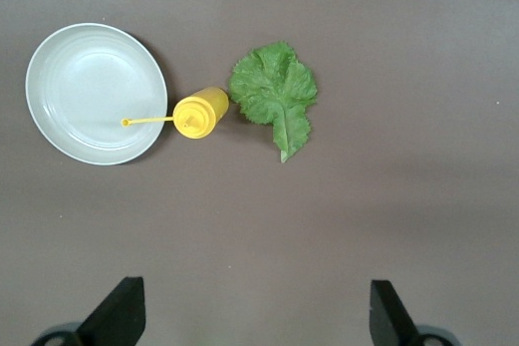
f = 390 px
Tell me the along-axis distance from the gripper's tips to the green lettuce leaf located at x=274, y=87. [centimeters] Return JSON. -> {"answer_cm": 40.1}
